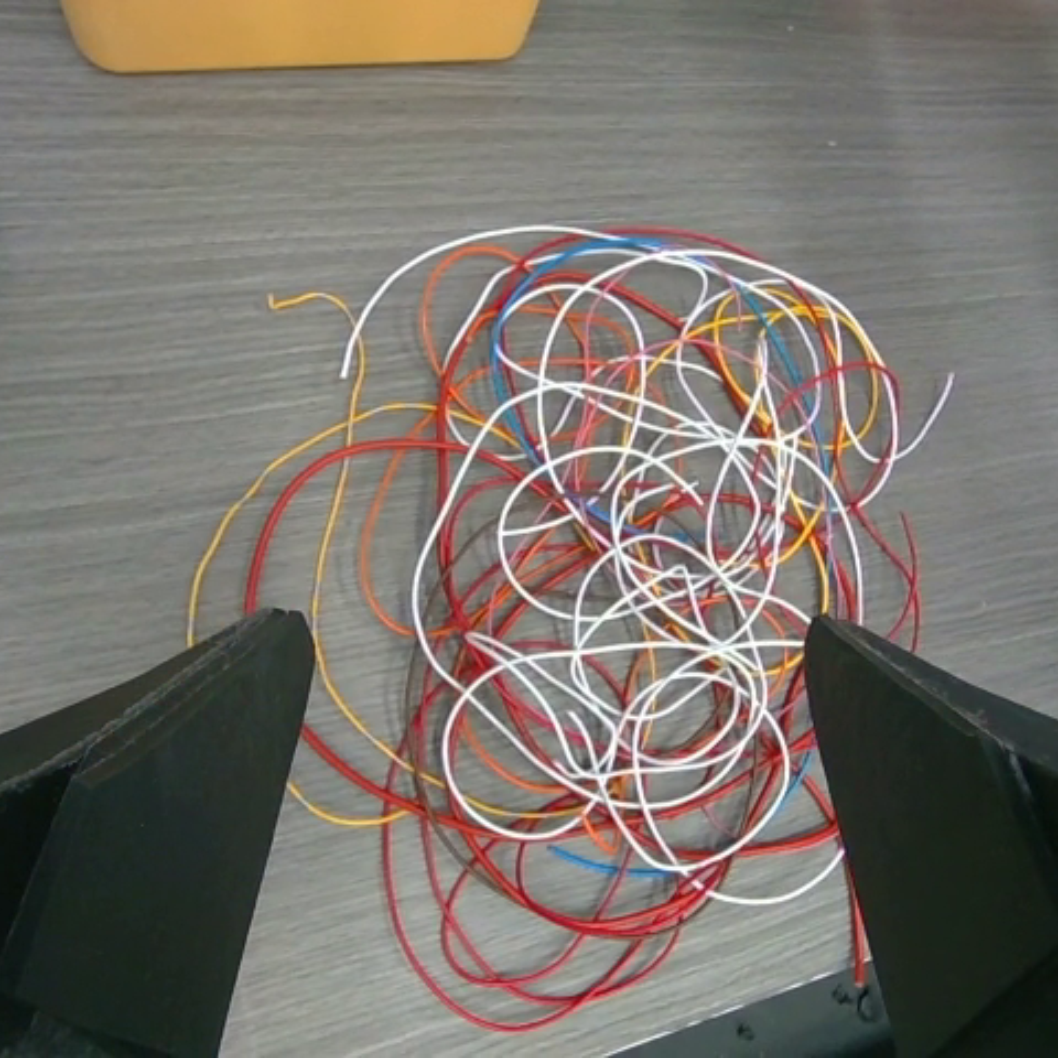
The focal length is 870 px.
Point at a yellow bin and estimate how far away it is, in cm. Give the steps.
Pixel: (124, 34)
Edges: (73, 36), (525, 36)
Span in pixels = 525 − 73 = 452 px
True span ≈ 17.1 cm
Depth = focal length × true span / span in pixels = 870 × 17.1 / 452 = 32.9 cm
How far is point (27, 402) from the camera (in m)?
0.297
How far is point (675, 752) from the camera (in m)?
0.340
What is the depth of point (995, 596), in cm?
40.8
